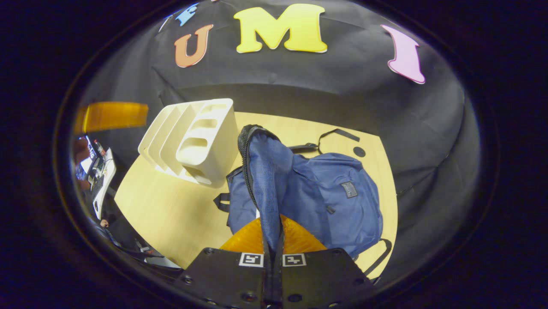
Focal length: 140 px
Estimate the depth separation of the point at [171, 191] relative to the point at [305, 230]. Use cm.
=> 31.0
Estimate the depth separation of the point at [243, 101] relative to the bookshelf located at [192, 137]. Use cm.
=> 27.9
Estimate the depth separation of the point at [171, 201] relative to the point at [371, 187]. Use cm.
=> 8.9
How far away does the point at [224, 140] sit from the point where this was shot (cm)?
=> 37.9
